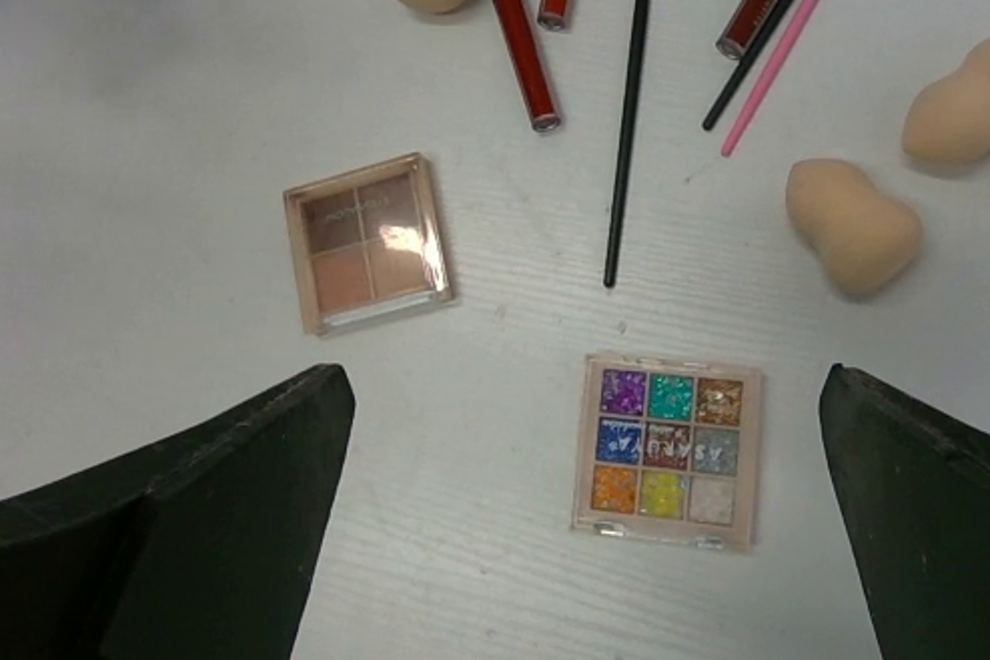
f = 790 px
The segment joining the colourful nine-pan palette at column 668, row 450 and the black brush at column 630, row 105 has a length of 14.5 cm.
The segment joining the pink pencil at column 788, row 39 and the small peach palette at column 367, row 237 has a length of 19.9 cm.
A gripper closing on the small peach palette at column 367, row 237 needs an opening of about 7.0 cm.
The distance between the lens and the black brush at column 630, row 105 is 33.8 cm.
